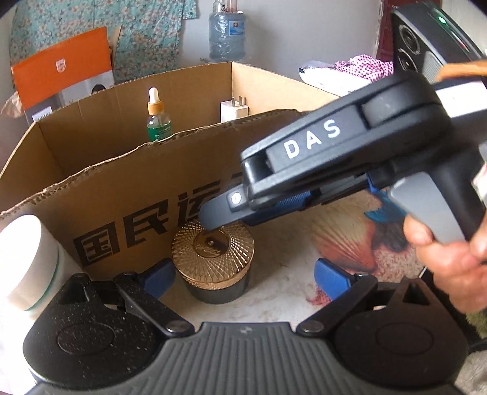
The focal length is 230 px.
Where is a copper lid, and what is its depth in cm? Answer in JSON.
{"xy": [213, 259], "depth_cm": 14.5}
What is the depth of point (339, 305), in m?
0.071
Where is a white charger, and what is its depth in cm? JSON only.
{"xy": [232, 110], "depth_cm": 32.6}
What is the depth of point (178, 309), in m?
0.167
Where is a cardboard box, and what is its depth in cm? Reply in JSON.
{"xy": [114, 195], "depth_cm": 12.2}
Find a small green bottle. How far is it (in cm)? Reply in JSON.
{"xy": [159, 129], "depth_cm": 28.0}
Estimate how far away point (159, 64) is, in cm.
134.1
